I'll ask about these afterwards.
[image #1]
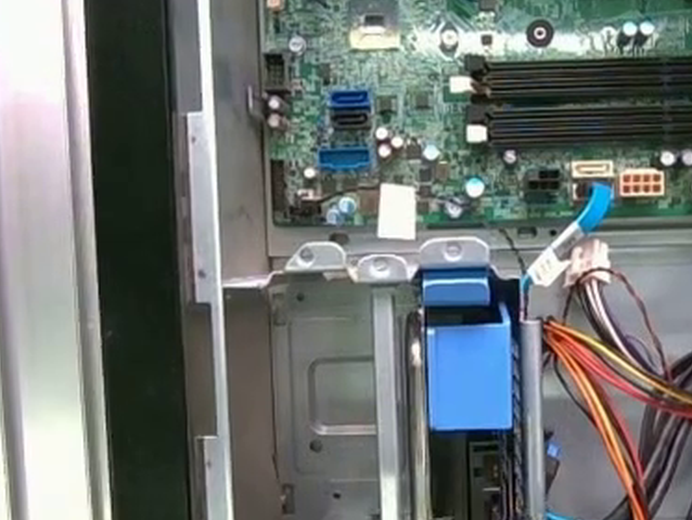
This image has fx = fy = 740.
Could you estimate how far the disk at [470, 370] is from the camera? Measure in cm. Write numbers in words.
eighteen centimetres
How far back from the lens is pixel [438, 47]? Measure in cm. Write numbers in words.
thirty-two centimetres
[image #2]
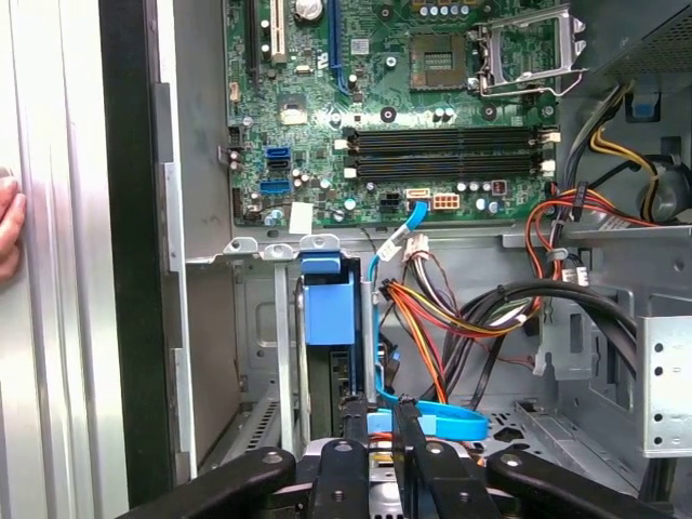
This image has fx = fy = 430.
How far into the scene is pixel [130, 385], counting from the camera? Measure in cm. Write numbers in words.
seventeen centimetres
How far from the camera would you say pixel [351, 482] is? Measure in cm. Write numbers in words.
nine centimetres
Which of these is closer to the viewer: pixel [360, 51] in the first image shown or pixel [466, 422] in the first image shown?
pixel [466, 422] in the first image shown
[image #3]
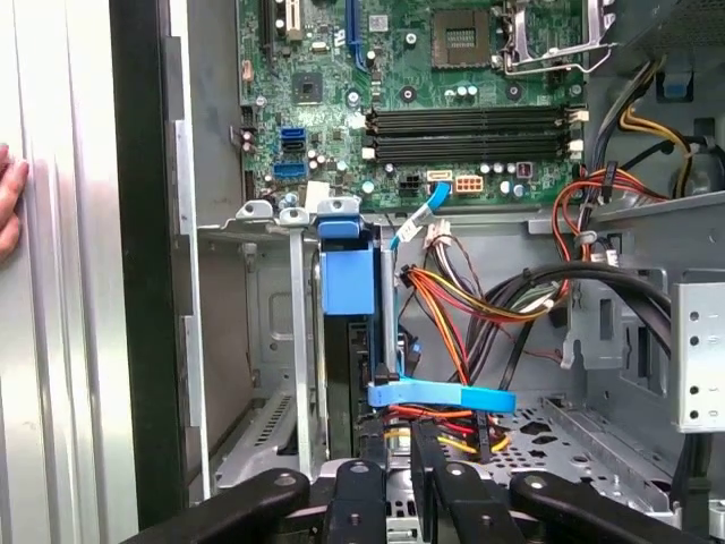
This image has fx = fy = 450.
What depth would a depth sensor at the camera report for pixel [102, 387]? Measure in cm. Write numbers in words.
thirty-five centimetres
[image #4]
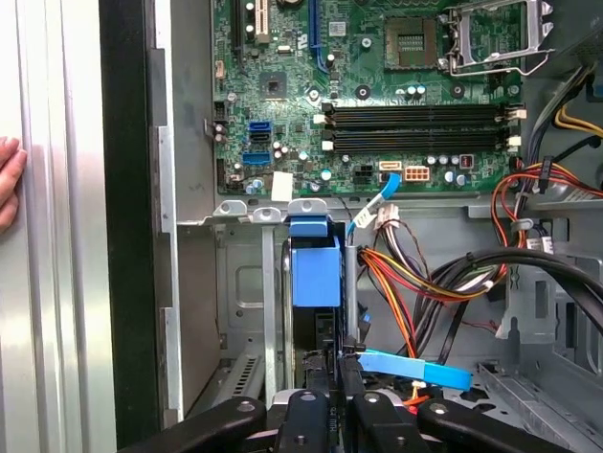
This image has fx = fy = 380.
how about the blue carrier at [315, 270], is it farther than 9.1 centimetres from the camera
yes
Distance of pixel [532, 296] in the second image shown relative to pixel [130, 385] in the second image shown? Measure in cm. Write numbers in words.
twenty-three centimetres
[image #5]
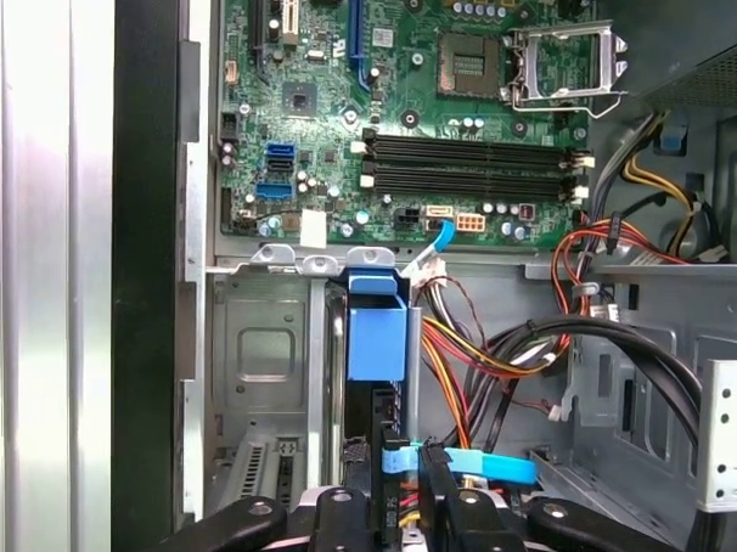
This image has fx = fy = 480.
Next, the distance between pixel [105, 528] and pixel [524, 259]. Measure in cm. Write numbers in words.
twenty-nine centimetres
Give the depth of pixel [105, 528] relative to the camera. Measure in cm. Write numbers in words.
fifteen centimetres
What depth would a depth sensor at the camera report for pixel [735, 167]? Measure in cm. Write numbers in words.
thirty-four centimetres
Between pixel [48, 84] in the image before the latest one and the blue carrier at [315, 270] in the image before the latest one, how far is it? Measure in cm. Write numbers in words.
thirty-two centimetres
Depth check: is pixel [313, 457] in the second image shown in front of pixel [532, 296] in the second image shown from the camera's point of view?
yes
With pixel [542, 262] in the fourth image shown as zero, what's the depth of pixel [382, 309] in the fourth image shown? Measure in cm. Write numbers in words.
nine centimetres
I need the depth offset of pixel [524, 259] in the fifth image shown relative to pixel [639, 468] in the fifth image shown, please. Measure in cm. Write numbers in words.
six centimetres
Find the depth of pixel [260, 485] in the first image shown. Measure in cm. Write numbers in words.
thirty centimetres
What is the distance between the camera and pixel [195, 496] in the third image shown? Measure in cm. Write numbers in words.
eighteen centimetres
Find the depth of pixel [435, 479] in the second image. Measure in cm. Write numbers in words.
nine centimetres
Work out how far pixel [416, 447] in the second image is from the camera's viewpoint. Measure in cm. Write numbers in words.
twelve centimetres
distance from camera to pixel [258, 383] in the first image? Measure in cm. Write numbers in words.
thirty-two centimetres
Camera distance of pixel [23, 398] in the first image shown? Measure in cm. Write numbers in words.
thirty-six centimetres
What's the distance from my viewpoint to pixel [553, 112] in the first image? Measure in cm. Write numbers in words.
thirty-one centimetres
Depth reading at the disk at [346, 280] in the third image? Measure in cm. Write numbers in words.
nineteen centimetres
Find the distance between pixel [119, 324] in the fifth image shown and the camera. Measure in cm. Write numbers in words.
fifteen centimetres
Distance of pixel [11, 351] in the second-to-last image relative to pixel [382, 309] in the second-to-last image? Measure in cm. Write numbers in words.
thirty-four centimetres
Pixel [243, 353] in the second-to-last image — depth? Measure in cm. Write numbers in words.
thirty-two centimetres
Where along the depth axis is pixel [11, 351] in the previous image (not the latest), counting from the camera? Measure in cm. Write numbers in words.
thirty-four centimetres
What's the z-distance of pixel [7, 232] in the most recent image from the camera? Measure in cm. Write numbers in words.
thirty centimetres
